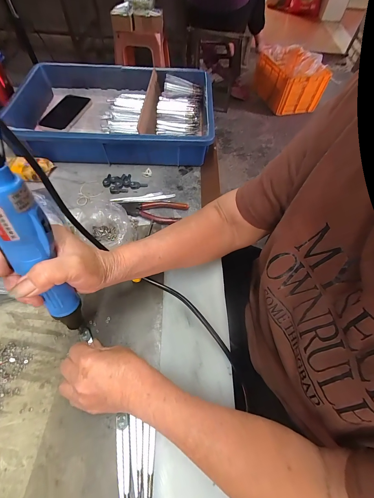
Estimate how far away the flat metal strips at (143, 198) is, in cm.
46.6
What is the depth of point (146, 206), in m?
0.444
